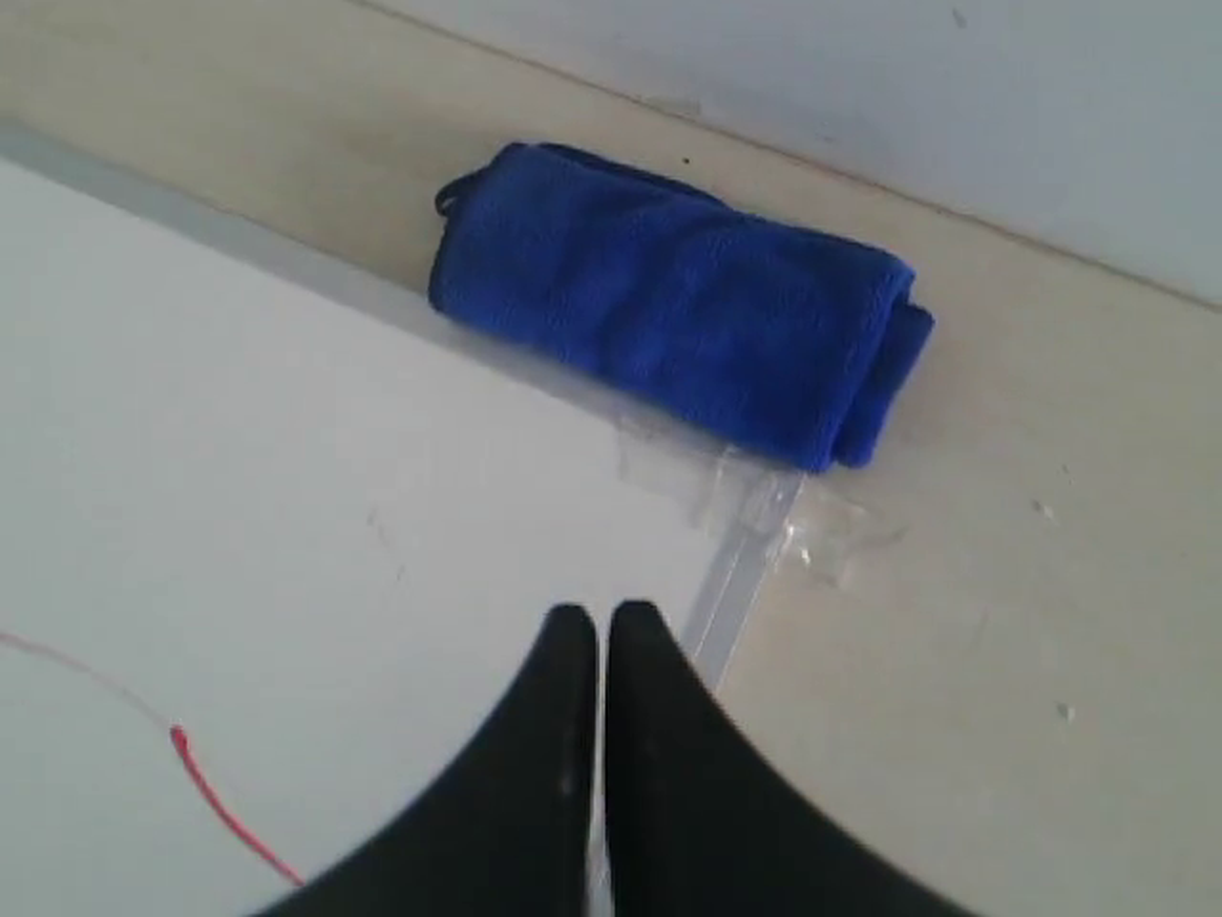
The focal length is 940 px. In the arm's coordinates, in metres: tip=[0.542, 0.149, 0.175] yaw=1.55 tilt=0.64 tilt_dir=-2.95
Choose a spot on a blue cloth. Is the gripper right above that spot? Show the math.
Blue cloth: pixel (678, 304)
Spot straight below the gripper: (685, 676)
Offset right in the picture ≈ 0.002 m
Offset up in the picture ≈ 0.108 m
Picture right, in the arm's axes = (cos(yaw), sin(yaw)) = (cos(1.55), sin(1.55)) = (0.021, 1.000)
Picture up, in the arm's axes = (-sin(yaw), cos(yaw)) = (-1.000, 0.021)
Move = offset right × picture right + offset up × picture up = 0.002 × (0.021, 1.000) + 0.108 × (-1.000, 0.021) = (-0.108, 0.004) m
Target = tip + move = (0.542, 0.149) + (-0.108, 0.004) = (0.434, 0.153) m
Length of the move = √((-0.108)² + 0.004²) = 0.108 m
Lined up (within 0.02 m)? 0.108 ≥ 0.02, so no
